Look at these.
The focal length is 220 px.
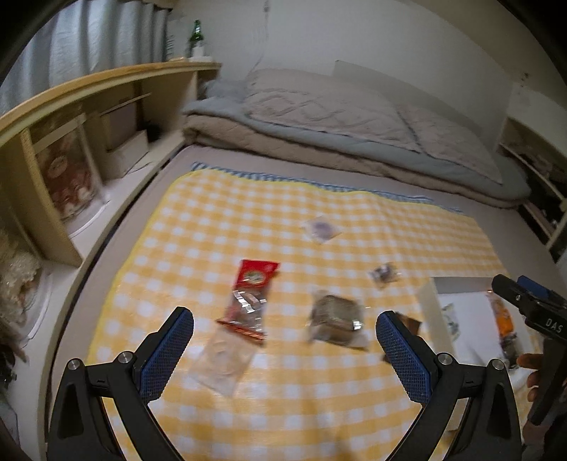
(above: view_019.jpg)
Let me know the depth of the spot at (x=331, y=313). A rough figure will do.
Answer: 28 centimeters
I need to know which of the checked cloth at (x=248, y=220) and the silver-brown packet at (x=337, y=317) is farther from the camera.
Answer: the checked cloth
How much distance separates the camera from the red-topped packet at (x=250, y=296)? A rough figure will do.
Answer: 29 centimeters
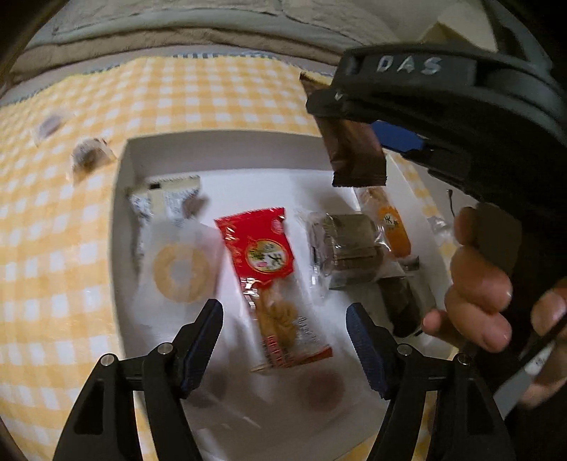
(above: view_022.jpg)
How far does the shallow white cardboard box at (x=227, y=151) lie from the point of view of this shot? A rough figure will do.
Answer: 16 centimeters
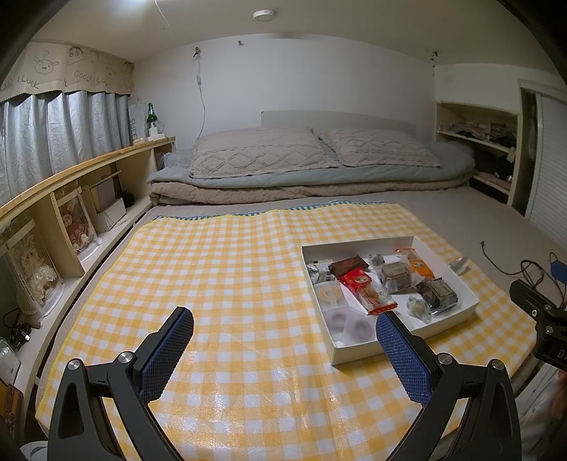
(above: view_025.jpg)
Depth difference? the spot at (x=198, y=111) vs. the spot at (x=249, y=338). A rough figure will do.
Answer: 106 centimeters
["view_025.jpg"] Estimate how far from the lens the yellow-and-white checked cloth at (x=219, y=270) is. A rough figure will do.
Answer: 46 centimeters
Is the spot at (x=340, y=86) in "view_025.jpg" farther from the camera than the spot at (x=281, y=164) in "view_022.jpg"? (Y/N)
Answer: Y
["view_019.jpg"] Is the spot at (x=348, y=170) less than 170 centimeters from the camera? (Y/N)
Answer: Y
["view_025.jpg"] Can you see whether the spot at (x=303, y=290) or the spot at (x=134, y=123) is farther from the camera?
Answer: the spot at (x=134, y=123)
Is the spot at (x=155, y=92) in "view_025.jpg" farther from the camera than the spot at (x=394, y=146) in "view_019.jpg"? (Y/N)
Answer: Y
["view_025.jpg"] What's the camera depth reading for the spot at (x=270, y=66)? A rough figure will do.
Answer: 125 centimeters
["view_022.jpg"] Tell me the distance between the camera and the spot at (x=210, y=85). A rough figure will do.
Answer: 21 centimeters
